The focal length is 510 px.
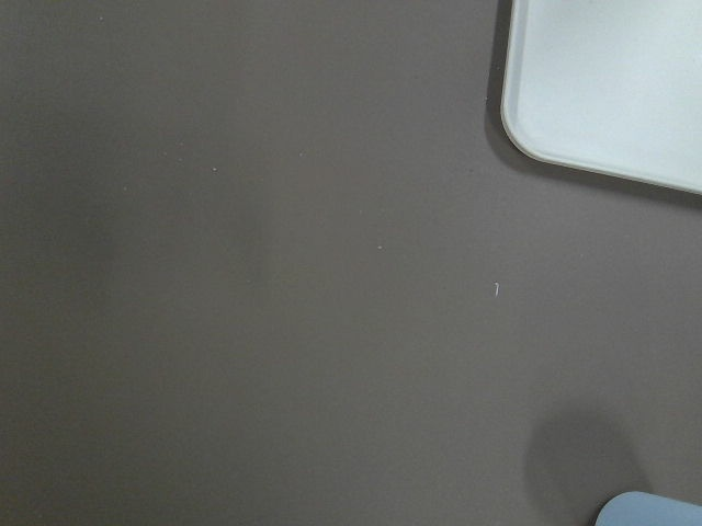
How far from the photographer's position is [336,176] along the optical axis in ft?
1.064

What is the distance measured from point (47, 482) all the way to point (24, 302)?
0.100 meters

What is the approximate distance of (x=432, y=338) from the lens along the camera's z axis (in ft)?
1.053

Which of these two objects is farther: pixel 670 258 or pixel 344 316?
pixel 670 258

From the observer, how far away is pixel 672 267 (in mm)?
352

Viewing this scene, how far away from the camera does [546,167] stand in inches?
13.66

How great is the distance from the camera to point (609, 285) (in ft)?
1.126

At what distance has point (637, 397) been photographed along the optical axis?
33.7cm

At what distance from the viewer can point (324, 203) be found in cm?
32.1

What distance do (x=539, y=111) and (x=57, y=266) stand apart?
0.320 m

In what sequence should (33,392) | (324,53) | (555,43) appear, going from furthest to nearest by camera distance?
(555,43) > (324,53) > (33,392)

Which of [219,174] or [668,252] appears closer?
[219,174]

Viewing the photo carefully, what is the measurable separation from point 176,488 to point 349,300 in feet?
0.478

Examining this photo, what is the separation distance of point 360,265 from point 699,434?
0.837ft

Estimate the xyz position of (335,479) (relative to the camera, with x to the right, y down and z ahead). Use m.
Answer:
(-0.010, 0.126, 0.302)

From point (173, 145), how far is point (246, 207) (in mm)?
58

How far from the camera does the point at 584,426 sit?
32.9cm

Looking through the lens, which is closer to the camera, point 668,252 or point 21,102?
point 21,102

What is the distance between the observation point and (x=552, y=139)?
34.6cm

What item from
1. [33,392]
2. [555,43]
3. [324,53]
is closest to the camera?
[33,392]

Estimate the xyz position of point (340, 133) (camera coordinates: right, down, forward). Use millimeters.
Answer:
(-7, -86, 328)

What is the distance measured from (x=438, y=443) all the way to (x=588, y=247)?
0.541 feet

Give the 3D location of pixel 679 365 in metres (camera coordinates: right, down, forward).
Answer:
(0.222, 0.067, 0.344)
